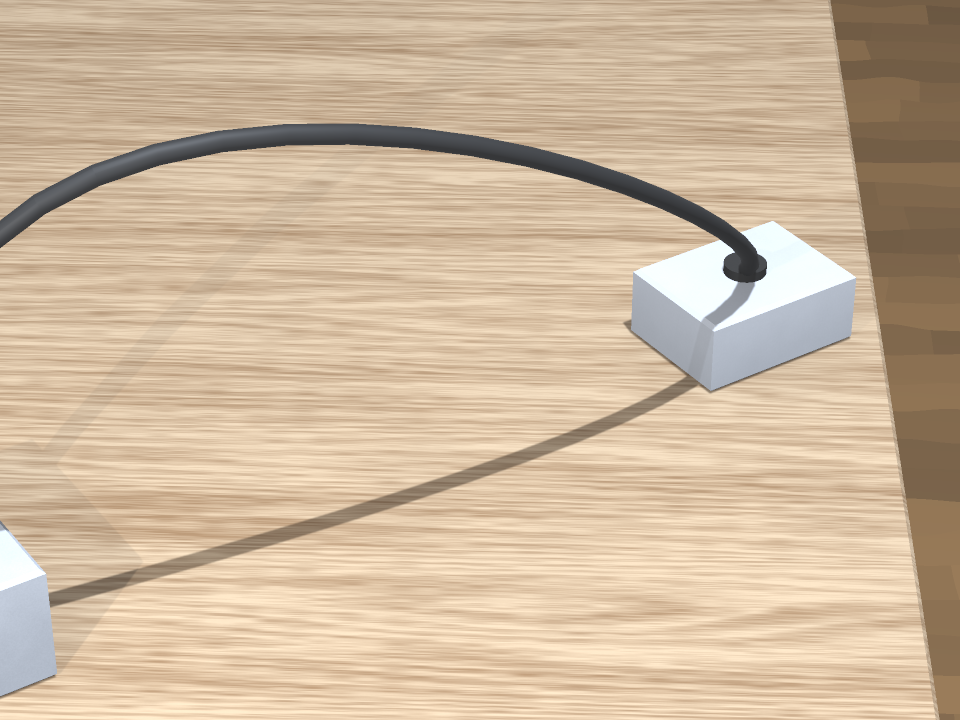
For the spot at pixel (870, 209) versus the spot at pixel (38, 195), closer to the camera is the spot at pixel (38, 195).
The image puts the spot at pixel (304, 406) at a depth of 1.30 m.
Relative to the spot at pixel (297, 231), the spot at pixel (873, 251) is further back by 1.40 m.
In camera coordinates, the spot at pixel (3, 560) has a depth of 1.11 m.
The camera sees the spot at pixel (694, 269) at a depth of 1.34 m.
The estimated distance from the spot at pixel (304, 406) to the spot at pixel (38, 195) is 0.31 m.
